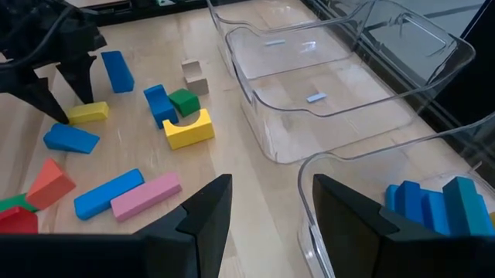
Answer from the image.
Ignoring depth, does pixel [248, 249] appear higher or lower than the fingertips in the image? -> Pixel [248, 249] is lower in the image.
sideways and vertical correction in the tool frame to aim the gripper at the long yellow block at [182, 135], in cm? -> You'd move 9.7 centimeters left and 5.3 centimeters down.
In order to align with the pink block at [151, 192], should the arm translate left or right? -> I'd say left.
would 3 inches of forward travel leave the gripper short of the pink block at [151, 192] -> Yes.
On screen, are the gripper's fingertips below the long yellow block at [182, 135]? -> Yes.
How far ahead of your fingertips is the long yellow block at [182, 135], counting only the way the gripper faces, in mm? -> About 209 millimeters along the axis.
